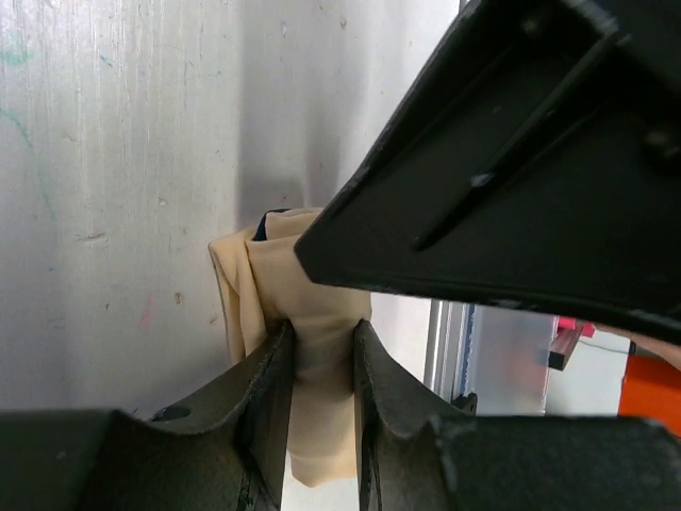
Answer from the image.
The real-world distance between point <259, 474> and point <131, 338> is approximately 2 in.
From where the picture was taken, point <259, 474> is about 3 in away.
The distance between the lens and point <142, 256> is 4 in.
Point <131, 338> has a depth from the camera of 4 in.
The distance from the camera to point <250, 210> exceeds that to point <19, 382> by 2 in.
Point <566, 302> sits 3 in from the camera.
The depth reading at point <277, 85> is 5 in.
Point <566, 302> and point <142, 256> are 4 in apart.
